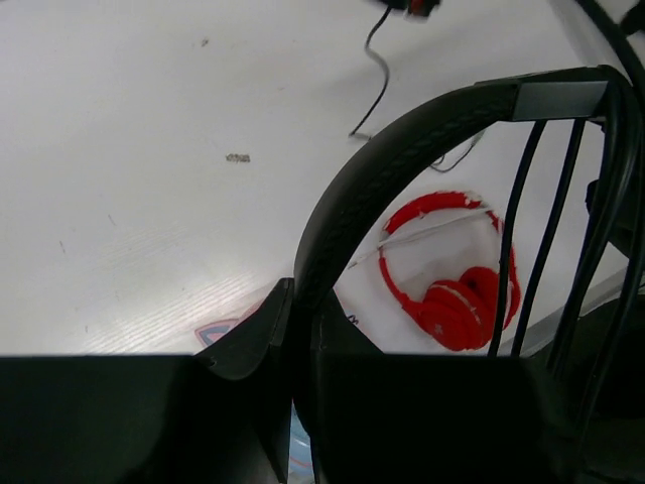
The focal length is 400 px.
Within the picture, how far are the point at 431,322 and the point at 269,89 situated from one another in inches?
14.61

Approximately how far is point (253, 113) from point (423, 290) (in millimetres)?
330

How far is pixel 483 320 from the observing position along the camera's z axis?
45.9 cm

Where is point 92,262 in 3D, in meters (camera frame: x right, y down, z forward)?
(-0.279, 0.021, 0.476)

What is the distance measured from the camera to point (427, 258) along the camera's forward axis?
1.772ft

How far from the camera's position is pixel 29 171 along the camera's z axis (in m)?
0.477

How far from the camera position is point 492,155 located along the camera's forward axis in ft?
1.881

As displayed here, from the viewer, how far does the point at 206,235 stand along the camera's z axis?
0.500m

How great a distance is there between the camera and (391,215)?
0.540 metres

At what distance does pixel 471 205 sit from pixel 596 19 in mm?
409

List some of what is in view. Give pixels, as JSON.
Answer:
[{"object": "thin black cable", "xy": [509, 224]}]

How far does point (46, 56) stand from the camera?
496mm

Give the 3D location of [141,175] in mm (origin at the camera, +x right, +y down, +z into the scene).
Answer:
(-228, -88, 496)

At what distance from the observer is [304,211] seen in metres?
0.523

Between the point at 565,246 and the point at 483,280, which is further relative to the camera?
the point at 565,246

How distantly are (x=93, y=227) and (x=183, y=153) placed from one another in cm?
14.3

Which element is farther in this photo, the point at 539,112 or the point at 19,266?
the point at 19,266

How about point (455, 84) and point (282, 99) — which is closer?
point (282, 99)
